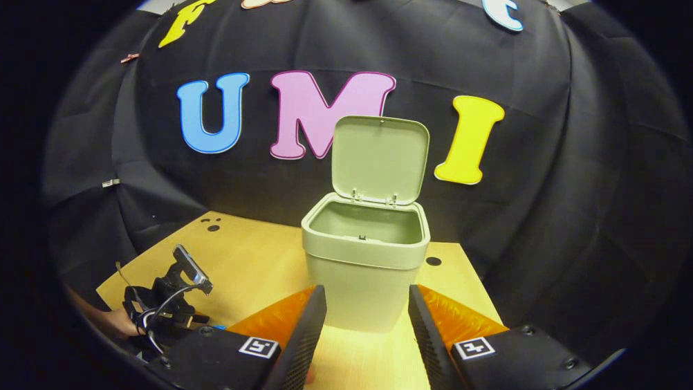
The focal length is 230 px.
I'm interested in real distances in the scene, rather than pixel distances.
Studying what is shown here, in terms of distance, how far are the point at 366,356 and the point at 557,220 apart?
69.2 centimetres

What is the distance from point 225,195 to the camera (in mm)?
791

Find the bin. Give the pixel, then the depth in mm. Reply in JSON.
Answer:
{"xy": [364, 264], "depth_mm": 289}

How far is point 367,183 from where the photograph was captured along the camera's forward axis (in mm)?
461

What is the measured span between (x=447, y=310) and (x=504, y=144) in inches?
24.32

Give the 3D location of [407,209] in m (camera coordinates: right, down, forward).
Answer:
(0.125, 0.035, 0.444)

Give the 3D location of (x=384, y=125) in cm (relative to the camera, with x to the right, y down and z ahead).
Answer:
(6.9, -14.9, 39.7)

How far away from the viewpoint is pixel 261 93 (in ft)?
1.806

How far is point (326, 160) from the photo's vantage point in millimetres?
634

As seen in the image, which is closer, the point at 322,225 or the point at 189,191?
the point at 322,225

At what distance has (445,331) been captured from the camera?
0.080 metres

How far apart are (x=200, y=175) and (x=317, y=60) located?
2.091 ft

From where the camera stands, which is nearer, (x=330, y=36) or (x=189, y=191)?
(x=330, y=36)

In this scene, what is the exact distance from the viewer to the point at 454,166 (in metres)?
0.578

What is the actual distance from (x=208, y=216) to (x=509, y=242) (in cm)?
125.3

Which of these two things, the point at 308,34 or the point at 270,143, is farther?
the point at 270,143

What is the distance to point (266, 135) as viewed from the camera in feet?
2.025

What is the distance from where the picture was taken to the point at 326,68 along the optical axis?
1.637ft
